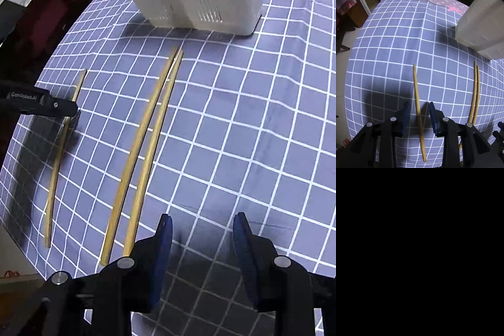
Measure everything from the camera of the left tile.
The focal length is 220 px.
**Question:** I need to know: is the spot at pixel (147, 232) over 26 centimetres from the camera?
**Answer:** no

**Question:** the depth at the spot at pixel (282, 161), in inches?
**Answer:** 6.0 inches

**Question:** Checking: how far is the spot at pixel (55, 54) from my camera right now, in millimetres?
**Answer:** 335 millimetres

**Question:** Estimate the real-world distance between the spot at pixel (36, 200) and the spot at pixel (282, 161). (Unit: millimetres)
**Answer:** 293 millimetres

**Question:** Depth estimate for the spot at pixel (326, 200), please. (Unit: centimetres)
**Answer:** 13.4 centimetres

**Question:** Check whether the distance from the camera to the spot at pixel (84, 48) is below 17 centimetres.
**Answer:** no

